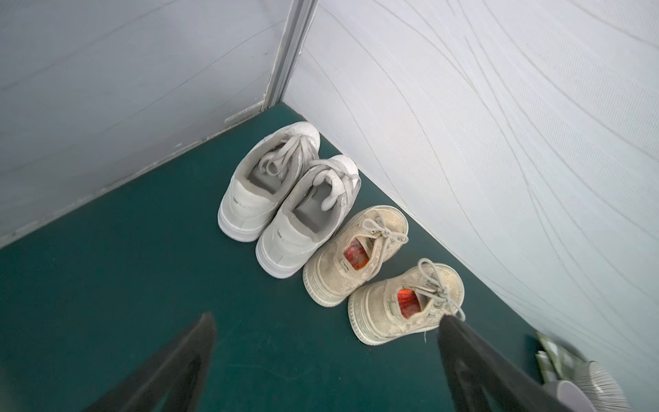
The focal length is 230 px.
Behind pixel (65, 180), at a greater camera distance, sits pixel (347, 148), by twenty-seven centimetres.
Pixel (280, 41) appears at a camera distance of forty-eight centimetres.
Along the camera's viewing axis, pixel (186, 72) is thirty-four centimetres out.
Straight-line distance, pixel (347, 148) to pixel (265, 80): twenty-three centimetres.
Of the two, pixel (119, 28) and pixel (265, 80), the one nearest the camera is pixel (119, 28).
The distance between the lens and pixel (521, 385) is six centimetres.
The distance separating pixel (119, 28) and pixel (186, 72) is roughly ten centimetres.
